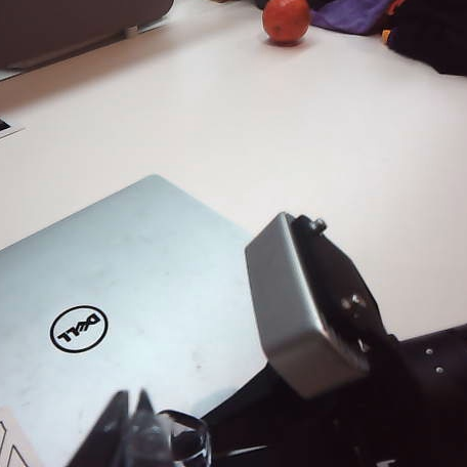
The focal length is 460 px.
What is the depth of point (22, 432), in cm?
27.2
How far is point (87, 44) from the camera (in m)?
0.79
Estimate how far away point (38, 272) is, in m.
0.37
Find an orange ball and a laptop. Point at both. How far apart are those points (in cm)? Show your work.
Orange ball: pixel (287, 16), depth ≈ 74.2 cm
Laptop: pixel (96, 284), depth ≈ 35.8 cm
Gap across the image ≈ 44.2 cm
Depth gap = 74.2 - 35.8 = 38.4 cm
Total distance = √(gap across the image² + depth gap²) = √(44.2² + 38.4²) = 58.6 cm
